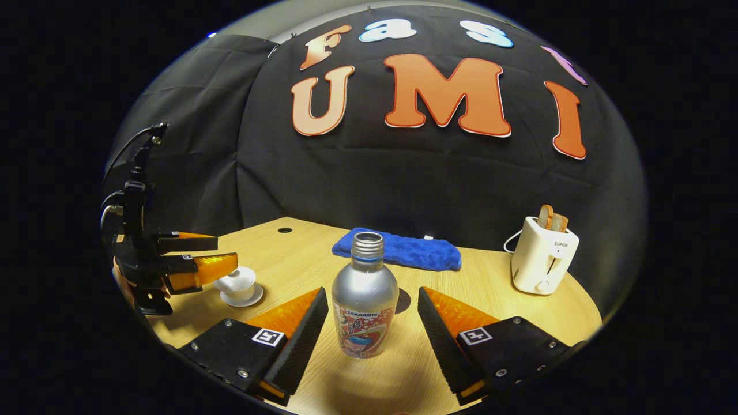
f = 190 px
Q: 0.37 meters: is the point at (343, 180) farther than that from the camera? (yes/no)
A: yes
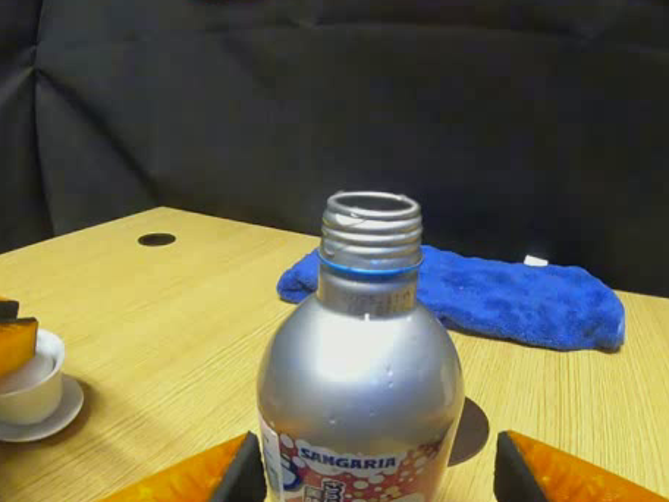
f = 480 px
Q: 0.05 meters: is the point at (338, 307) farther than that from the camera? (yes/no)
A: yes
